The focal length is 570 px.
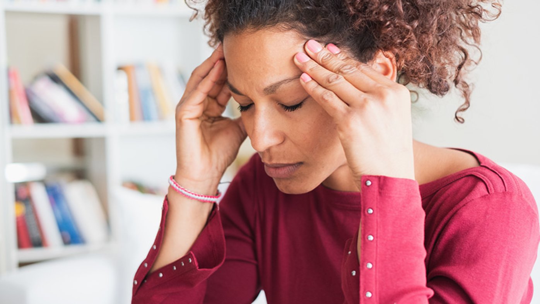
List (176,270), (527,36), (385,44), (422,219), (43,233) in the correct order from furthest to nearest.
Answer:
(43,233), (527,36), (176,270), (385,44), (422,219)

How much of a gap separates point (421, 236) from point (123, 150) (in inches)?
81.6

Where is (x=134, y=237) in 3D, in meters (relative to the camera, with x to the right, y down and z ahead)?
(-0.36, 0.23, 1.54)

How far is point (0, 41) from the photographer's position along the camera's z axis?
2.17 metres

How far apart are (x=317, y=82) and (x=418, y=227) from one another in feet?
0.89

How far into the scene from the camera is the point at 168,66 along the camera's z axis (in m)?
2.56

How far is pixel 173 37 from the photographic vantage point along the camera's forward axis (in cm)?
273

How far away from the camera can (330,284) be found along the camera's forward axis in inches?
45.4

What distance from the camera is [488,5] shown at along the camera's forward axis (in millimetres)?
1527

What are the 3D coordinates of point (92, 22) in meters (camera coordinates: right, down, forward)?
(-0.77, -0.56, 2.46)

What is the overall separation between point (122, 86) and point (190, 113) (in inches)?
53.9

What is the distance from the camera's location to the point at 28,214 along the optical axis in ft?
7.68

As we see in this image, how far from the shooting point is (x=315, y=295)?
46.0 inches

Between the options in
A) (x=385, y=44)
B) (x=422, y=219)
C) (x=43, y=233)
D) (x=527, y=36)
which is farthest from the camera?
(x=43, y=233)

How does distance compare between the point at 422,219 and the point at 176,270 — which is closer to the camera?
the point at 422,219

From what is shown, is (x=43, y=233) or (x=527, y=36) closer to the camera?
(x=527, y=36)

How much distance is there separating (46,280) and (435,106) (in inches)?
46.9

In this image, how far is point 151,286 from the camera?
3.82ft

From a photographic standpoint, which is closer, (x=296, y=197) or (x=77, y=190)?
(x=296, y=197)

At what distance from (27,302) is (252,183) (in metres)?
0.62

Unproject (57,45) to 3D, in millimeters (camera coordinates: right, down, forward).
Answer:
(-978, -488, 2613)

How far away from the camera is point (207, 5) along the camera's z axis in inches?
46.0

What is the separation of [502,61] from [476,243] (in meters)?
0.85
